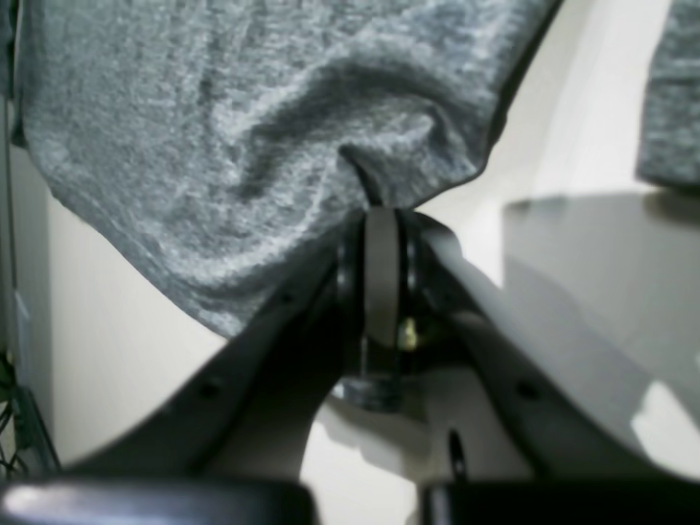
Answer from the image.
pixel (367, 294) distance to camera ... 9.5 centimetres
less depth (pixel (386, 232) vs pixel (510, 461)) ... pixel (510, 461)
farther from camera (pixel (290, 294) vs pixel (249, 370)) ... pixel (290, 294)
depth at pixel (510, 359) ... 6.8 centimetres
